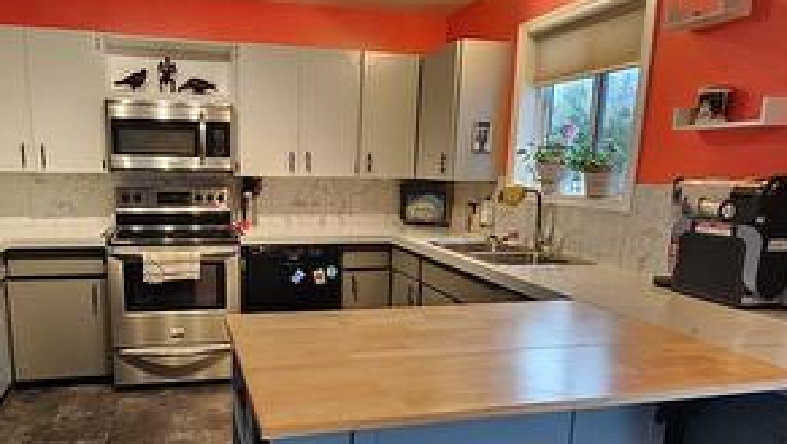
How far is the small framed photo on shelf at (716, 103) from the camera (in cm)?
212.3
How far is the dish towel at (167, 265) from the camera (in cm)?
340.0
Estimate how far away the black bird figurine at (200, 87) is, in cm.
368.8
